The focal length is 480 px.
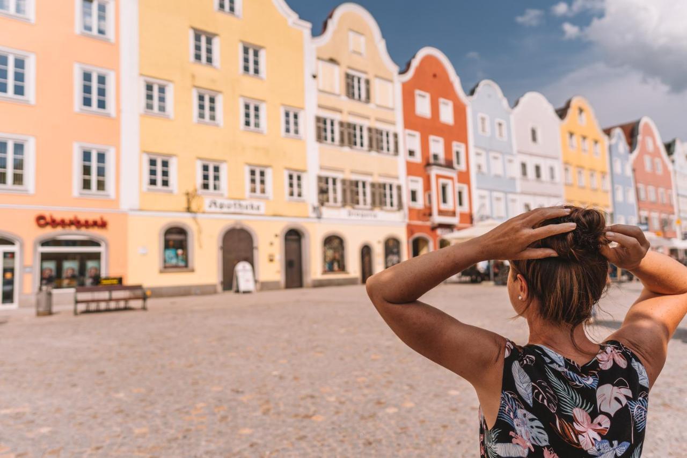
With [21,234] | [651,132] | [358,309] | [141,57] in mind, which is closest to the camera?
[358,309]

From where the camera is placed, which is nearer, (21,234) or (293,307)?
(293,307)

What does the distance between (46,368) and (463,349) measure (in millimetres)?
6982

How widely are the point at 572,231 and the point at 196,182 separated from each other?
874 inches

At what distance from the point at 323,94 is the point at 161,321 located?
18.7 metres

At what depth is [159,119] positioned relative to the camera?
69.8 feet

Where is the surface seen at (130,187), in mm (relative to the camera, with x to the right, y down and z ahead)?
(-9000, -1743, 20203)

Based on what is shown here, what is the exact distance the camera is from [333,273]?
1054 inches

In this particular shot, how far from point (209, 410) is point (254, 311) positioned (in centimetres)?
922

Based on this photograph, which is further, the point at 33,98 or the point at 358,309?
the point at 33,98

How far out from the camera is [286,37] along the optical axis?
26.2 metres

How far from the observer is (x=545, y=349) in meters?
1.33

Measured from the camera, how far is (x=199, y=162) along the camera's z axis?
22.4 meters

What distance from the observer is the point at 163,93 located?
71.3 ft

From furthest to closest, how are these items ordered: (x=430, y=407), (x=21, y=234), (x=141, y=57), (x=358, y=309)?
(x=141, y=57) → (x=21, y=234) → (x=358, y=309) → (x=430, y=407)

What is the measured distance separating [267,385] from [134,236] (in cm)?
1678

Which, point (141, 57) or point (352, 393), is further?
point (141, 57)

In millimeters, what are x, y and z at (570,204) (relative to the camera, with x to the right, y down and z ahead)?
(608, -65, 1280)

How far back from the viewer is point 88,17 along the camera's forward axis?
65.7ft

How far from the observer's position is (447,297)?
1670cm

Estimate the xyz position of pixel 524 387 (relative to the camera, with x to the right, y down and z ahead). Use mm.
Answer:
(480, 422, 1273)

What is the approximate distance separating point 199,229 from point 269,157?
17.5ft

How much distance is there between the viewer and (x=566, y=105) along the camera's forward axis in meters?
43.8
